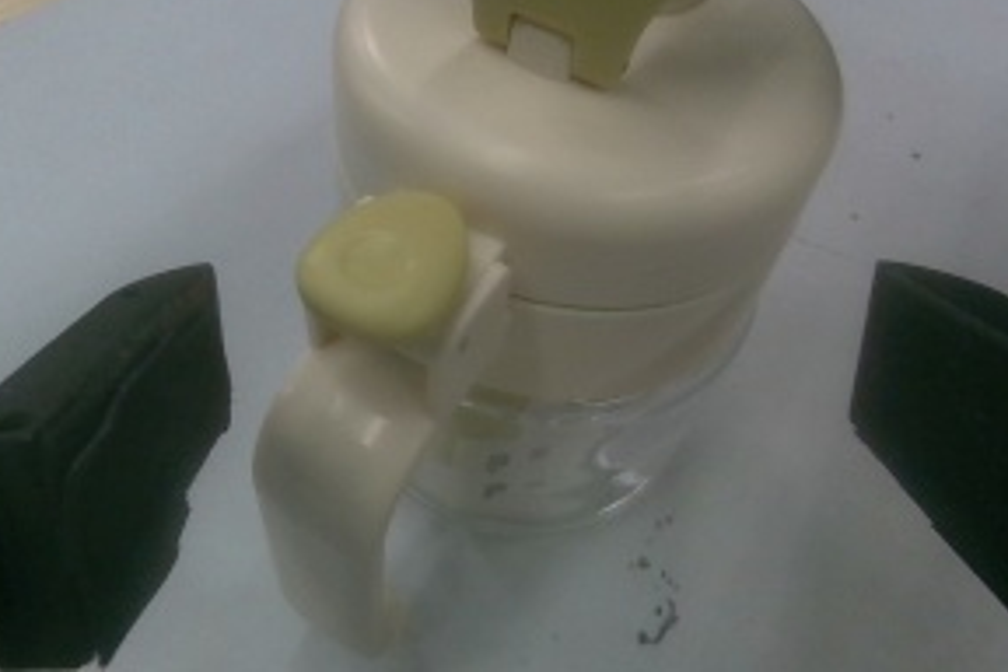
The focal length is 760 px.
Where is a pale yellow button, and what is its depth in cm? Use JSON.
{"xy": [386, 260], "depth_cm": 8.6}
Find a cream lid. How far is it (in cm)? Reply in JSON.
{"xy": [600, 131], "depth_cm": 9.9}
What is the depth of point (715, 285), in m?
0.11
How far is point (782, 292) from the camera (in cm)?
23.3
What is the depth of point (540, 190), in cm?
9.5
